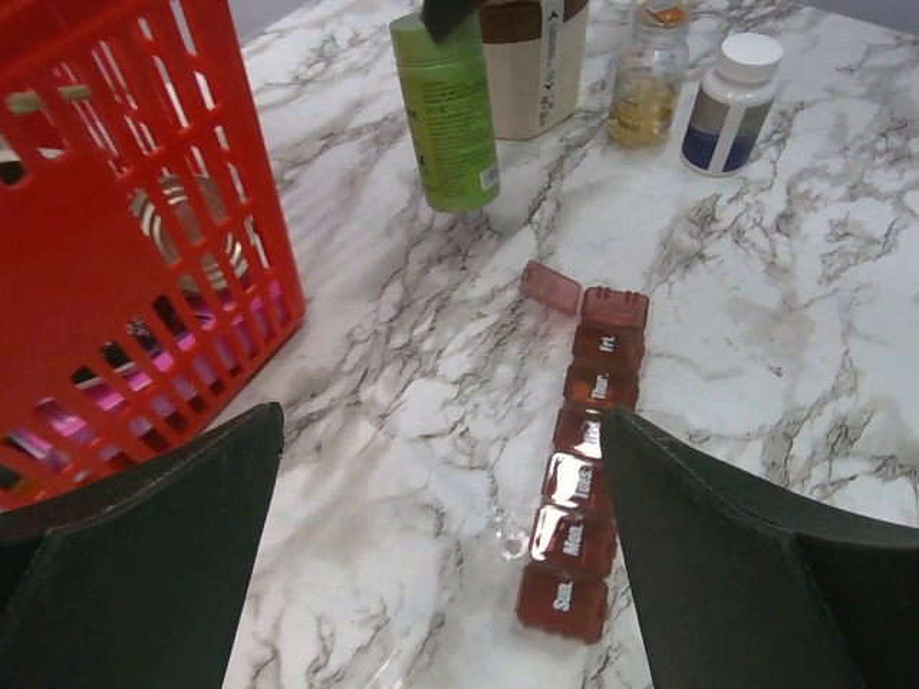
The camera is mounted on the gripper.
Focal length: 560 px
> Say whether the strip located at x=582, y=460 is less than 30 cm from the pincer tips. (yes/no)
yes
